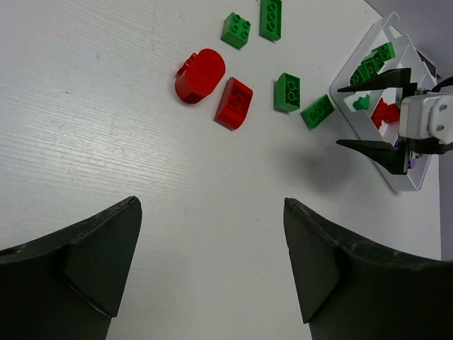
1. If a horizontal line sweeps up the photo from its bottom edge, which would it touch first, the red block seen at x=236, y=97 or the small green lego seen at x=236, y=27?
The red block
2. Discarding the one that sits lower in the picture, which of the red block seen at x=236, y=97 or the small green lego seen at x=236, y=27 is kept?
The small green lego
